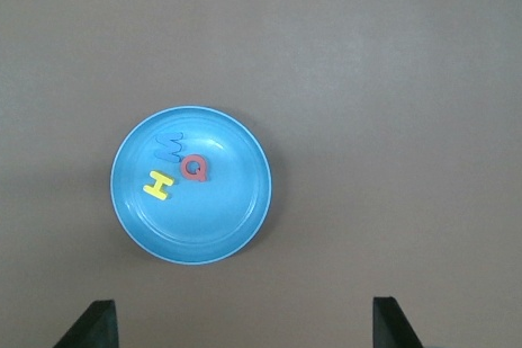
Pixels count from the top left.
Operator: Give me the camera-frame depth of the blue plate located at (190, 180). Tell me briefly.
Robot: About 55 centimeters from the camera.
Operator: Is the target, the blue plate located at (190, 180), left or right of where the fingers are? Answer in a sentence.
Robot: I'd say left.
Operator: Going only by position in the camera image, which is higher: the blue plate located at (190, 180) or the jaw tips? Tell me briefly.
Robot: The blue plate located at (190, 180) is higher in the camera image.
